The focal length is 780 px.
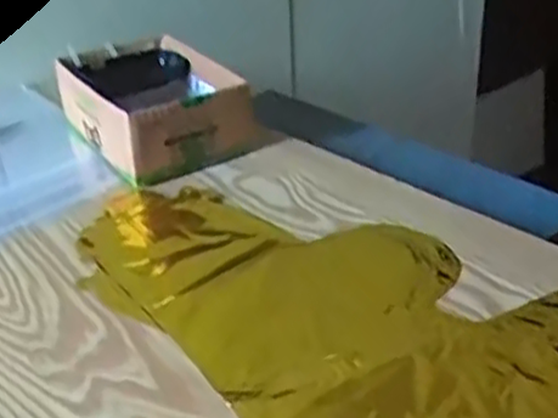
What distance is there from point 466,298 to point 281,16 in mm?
788

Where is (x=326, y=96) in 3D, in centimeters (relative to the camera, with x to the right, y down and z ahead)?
(7.7, -18.4, 128.0)

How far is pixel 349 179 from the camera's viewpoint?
687 mm

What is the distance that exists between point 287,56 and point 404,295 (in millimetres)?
808

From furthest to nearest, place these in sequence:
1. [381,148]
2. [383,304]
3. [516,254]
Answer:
[381,148], [516,254], [383,304]

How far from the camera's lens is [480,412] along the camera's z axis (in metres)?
0.437

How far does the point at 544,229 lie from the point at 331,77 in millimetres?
628

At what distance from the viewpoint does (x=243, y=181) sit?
2.321 ft

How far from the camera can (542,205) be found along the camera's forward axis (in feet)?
2.293

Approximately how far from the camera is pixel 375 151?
2.614ft

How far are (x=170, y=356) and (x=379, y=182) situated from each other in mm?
260

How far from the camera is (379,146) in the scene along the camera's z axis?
795 mm

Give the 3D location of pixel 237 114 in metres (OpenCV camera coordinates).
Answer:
(-0.038, -0.087, 0.723)

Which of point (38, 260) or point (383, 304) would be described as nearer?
point (383, 304)

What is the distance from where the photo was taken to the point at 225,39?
1.320m

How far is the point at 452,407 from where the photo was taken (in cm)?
43.6

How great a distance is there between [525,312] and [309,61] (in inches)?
31.44

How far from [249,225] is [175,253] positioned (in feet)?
0.222

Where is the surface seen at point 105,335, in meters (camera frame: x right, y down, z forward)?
(-0.117, 0.085, 0.526)

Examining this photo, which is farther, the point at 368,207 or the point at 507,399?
the point at 368,207

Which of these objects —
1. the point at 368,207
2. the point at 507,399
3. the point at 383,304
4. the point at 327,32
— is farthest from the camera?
the point at 327,32

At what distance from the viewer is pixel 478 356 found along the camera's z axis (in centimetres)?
47.8

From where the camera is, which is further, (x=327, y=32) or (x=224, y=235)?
(x=327, y=32)
